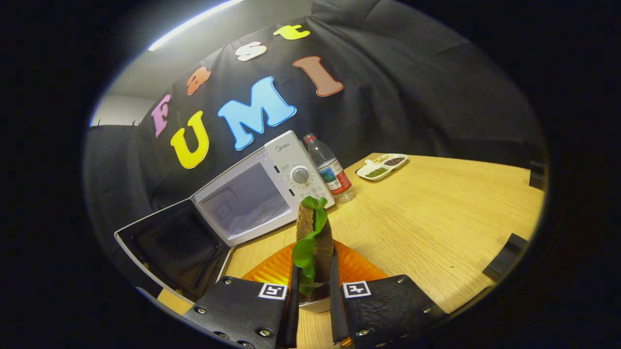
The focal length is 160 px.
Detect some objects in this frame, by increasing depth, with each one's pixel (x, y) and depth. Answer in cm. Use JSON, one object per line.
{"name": "plastic water bottle", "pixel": [326, 163], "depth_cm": 38.3}
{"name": "white divided food tray", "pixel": [371, 166], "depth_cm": 52.6}
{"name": "blue letter M", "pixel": [264, 97], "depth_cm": 61.0}
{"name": "brown letter I", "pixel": [326, 85], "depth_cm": 61.7}
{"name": "yellow letter U", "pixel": [187, 160], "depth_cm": 65.8}

